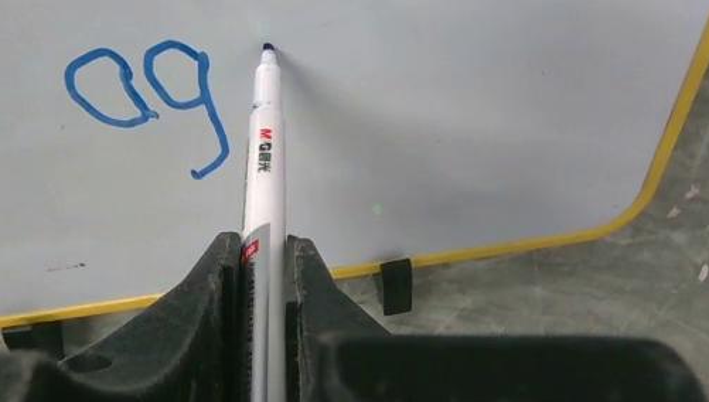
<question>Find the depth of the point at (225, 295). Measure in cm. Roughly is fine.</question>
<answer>I'd estimate 11 cm.</answer>
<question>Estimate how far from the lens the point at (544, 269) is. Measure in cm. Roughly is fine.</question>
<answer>Around 31 cm.</answer>
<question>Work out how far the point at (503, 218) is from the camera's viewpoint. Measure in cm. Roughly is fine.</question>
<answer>I'd say 26 cm.</answer>
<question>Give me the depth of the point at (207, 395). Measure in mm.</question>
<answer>Approximately 88 mm.</answer>
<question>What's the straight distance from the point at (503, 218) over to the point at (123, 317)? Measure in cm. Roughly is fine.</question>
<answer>It comes to 18 cm.</answer>
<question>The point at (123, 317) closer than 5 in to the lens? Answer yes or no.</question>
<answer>No.</answer>
